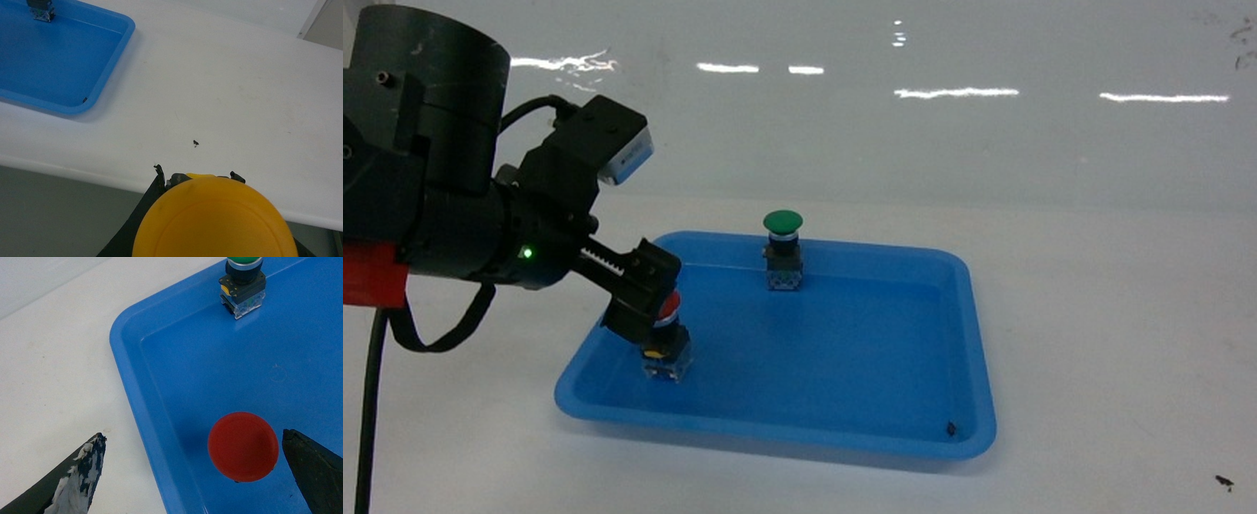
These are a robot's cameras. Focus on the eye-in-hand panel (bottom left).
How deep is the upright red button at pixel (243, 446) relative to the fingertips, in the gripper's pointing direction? Approx. 0.008 m.
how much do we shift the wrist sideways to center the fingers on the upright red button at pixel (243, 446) Around 0.026 m to the right.
